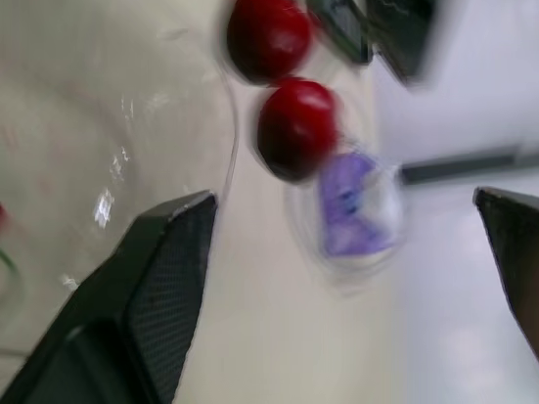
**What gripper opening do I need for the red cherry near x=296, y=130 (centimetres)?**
2.2 cm

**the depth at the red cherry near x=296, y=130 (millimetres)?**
98 mm

